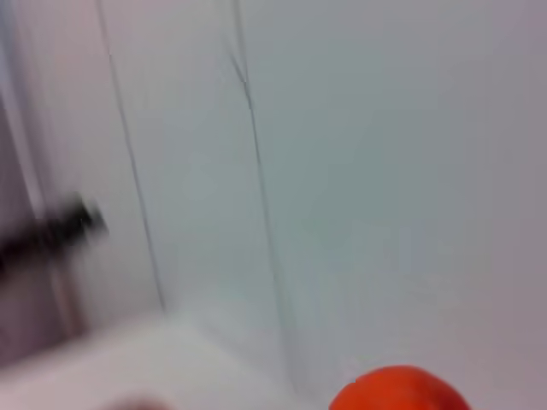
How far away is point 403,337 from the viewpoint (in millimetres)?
354

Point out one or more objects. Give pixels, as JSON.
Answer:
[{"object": "orange", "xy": [401, 390]}]
